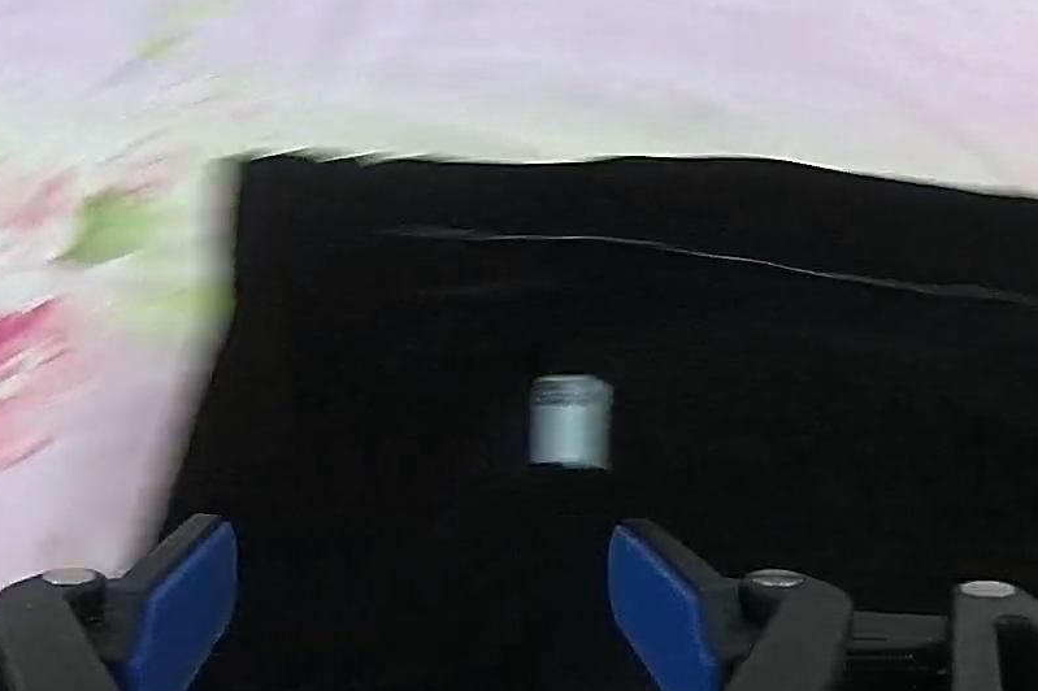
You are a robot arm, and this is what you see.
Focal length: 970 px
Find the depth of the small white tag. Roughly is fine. 31cm
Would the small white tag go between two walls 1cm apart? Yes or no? no
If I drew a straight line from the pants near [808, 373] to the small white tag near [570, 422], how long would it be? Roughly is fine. 9cm
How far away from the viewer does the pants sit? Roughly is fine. 32cm
